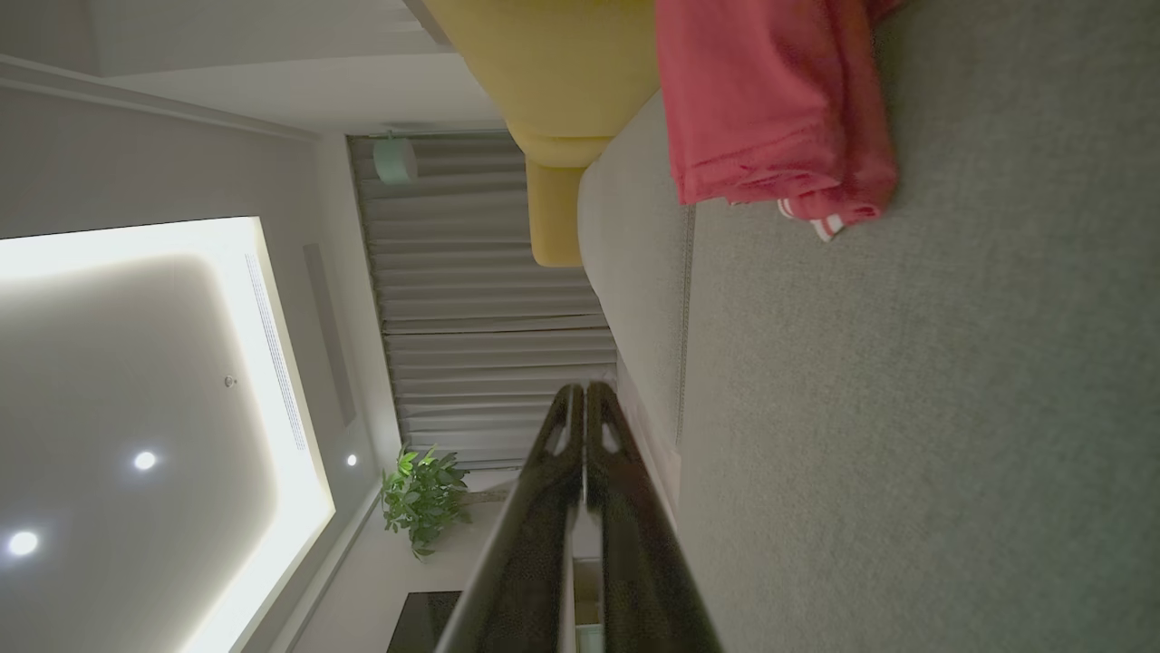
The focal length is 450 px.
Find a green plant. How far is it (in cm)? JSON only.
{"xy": [424, 488], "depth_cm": 337.4}
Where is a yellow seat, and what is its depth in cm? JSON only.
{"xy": [557, 53], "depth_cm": 58.8}
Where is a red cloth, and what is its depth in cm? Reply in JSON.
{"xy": [779, 137], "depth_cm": 15.0}
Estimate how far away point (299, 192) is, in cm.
312.2
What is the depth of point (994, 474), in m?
0.116
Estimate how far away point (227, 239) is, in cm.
259.7
